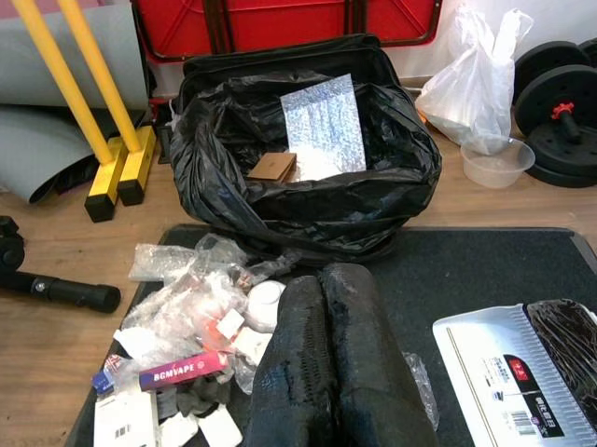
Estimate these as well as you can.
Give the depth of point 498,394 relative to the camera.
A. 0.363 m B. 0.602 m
B
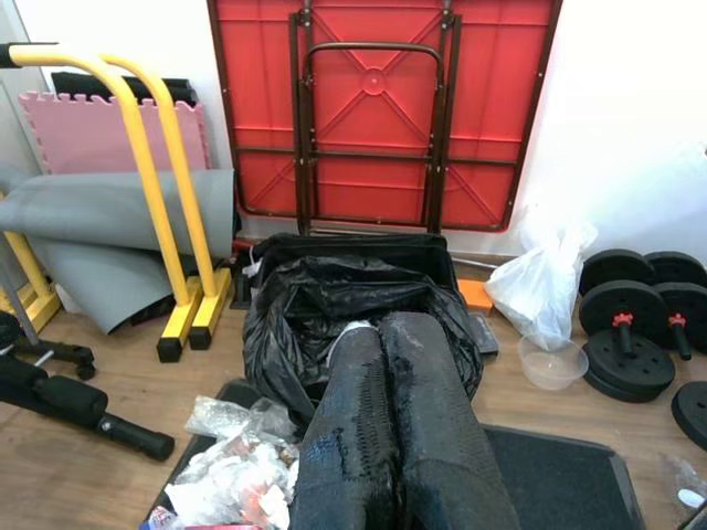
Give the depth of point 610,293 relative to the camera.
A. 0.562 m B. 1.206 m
B
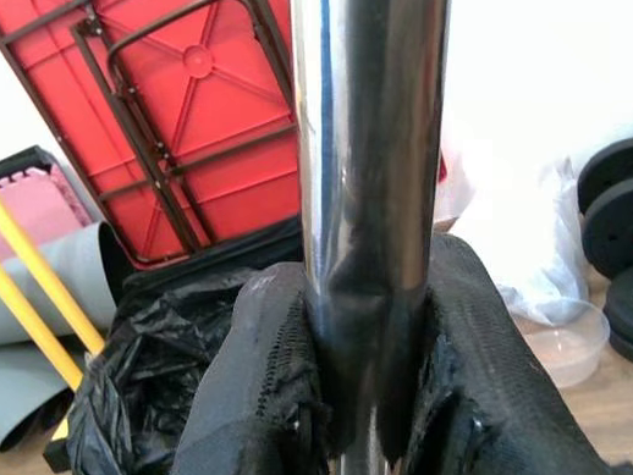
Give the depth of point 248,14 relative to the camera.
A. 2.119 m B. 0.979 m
B
